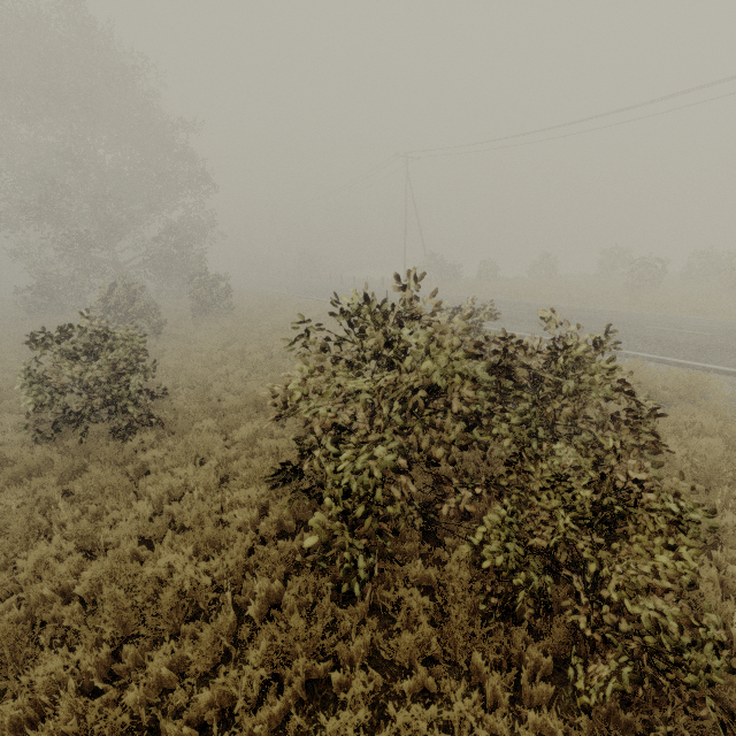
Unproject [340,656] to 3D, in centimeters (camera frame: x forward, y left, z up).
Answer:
(379, 28, -297)

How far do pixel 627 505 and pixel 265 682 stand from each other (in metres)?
4.06

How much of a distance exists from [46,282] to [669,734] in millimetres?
30566

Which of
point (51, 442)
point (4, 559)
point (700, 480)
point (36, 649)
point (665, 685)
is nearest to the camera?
point (665, 685)

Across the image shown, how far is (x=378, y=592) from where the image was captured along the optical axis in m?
4.48

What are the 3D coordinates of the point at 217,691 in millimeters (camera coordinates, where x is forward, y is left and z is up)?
(3580, 1460, -3149)

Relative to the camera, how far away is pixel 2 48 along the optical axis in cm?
2067

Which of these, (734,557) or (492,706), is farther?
(734,557)

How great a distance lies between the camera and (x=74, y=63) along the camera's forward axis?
22.1 m

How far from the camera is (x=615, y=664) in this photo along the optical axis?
292 cm

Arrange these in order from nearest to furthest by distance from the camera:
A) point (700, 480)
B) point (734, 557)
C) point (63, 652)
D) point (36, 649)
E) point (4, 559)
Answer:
point (63, 652)
point (36, 649)
point (734, 557)
point (4, 559)
point (700, 480)

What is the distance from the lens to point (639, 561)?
3.03m

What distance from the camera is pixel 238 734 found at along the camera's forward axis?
10.6 feet

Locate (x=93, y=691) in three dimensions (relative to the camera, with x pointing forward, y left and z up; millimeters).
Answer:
(3834, 2858, -3373)

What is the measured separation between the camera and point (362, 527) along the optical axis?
4219mm

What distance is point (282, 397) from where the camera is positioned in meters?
4.85

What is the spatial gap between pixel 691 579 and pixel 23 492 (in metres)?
9.77

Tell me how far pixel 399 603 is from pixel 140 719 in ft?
9.29

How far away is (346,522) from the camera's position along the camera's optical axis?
4.12 metres

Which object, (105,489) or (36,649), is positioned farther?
(105,489)
